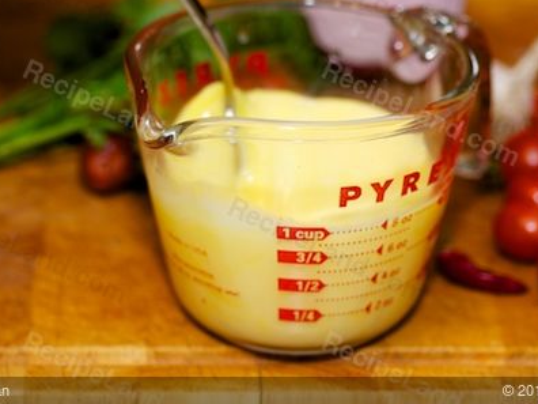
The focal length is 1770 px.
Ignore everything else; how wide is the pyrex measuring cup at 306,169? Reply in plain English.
The pyrex measuring cup at 306,169: about 101 mm.
